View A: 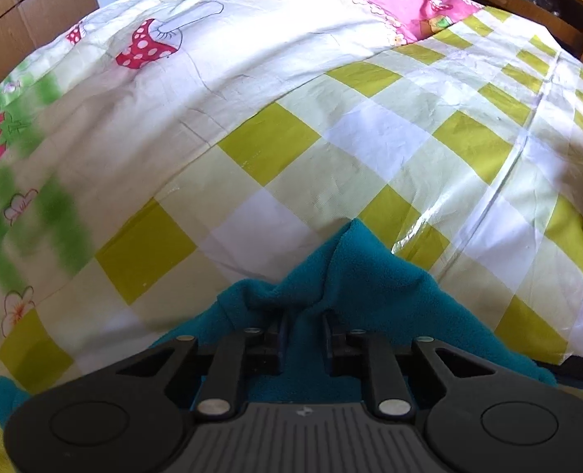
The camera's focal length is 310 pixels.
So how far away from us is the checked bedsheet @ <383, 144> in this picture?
19.3 centimeters
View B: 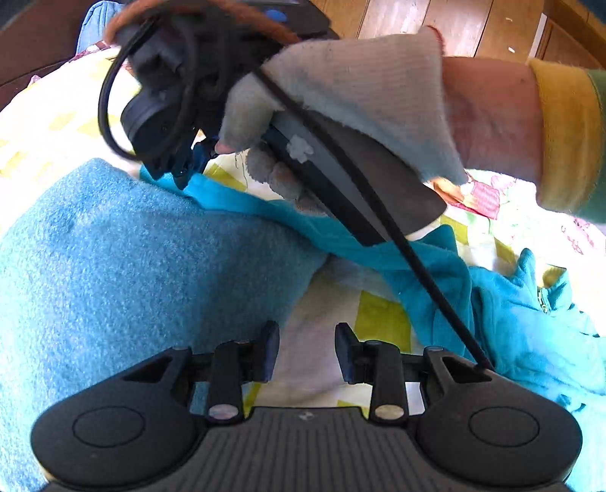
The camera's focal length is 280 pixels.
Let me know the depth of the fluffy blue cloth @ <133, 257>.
13.5 centimeters
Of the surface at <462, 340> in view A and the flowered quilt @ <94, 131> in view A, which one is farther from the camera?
the flowered quilt @ <94, 131> in view A
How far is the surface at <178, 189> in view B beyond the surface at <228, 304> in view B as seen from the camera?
6.7 centimeters
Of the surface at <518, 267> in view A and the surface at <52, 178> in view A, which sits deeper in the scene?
the surface at <52, 178> in view A
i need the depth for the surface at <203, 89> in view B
10.3 centimeters
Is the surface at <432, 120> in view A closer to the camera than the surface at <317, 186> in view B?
no
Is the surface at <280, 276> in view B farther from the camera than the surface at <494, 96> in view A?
no
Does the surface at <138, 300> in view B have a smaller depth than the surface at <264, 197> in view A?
yes
